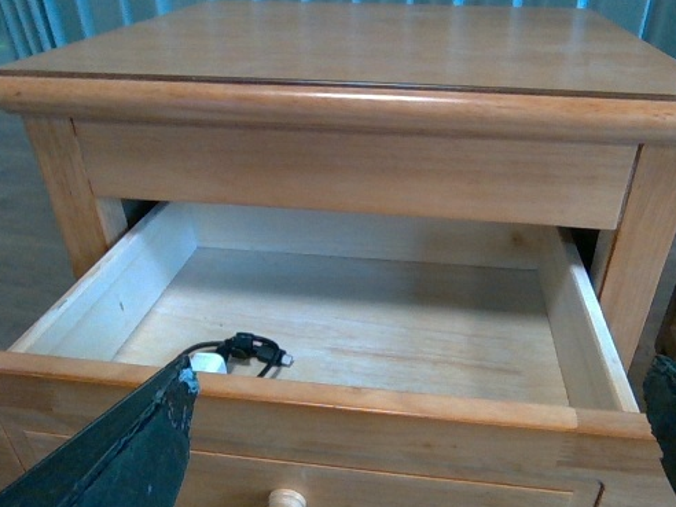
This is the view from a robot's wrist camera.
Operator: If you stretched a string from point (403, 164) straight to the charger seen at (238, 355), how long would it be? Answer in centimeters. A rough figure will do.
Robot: 18
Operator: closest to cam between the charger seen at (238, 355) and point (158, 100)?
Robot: point (158, 100)
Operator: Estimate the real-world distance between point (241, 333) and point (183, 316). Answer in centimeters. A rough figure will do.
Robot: 7
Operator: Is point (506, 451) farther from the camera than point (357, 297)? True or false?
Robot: false
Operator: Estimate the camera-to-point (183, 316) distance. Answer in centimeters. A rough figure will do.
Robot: 46
